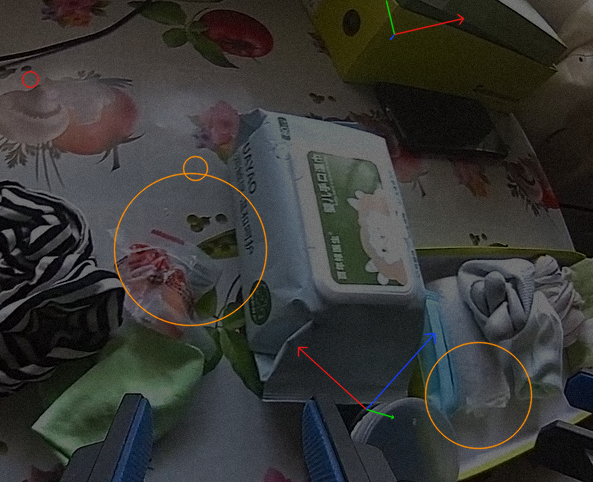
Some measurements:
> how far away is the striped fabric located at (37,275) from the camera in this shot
0.196 meters
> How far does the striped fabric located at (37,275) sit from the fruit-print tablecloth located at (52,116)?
0.129 meters
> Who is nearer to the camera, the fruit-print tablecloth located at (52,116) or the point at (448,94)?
the fruit-print tablecloth located at (52,116)
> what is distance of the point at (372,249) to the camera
0.241 meters
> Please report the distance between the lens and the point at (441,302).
0.313 meters
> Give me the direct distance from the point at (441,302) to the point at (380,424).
0.129 meters
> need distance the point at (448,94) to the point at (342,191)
0.289 meters
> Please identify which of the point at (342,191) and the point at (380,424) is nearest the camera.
the point at (380,424)
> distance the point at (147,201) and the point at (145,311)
0.088 meters
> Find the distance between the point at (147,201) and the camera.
0.270 meters
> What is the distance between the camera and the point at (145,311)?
0.207 meters
